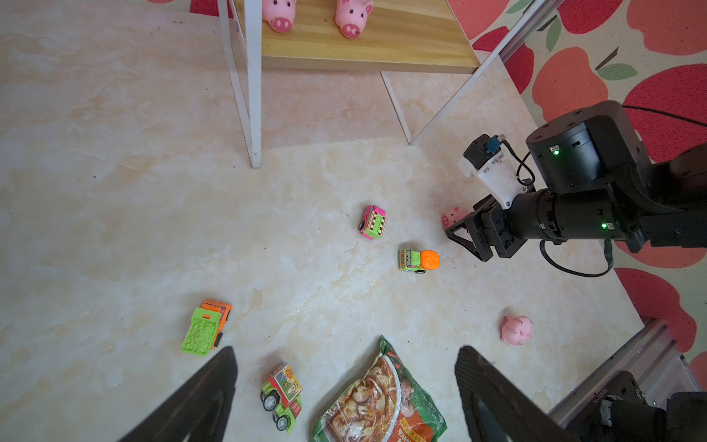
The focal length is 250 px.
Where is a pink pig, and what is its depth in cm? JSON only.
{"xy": [357, 20], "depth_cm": 23.8}
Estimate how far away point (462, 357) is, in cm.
9.1
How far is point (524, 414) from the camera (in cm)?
6.2
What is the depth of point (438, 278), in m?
0.389
